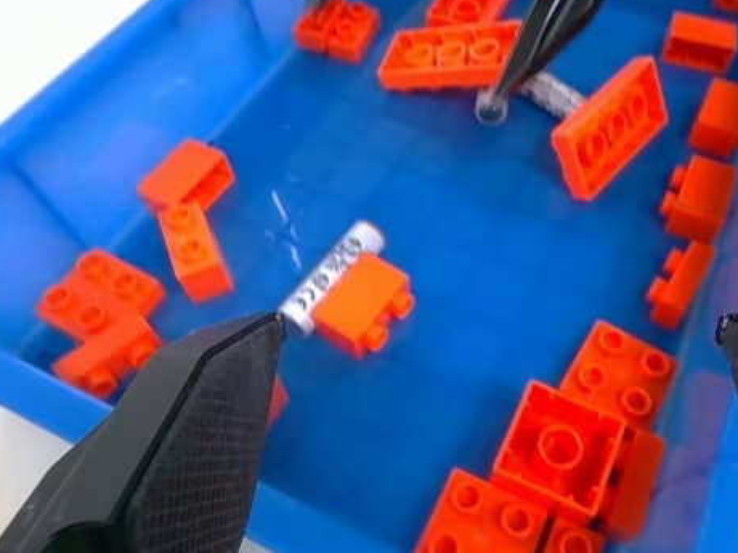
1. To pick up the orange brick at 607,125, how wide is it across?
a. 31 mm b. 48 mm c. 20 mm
a
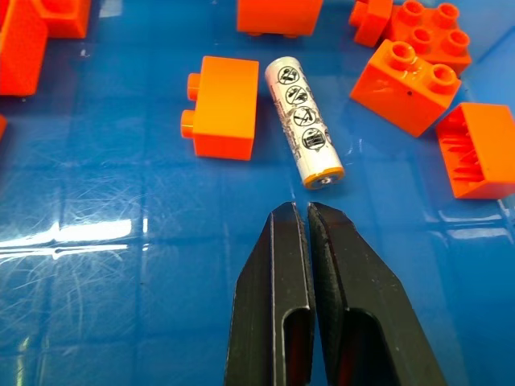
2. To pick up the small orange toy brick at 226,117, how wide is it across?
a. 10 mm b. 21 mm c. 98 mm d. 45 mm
b
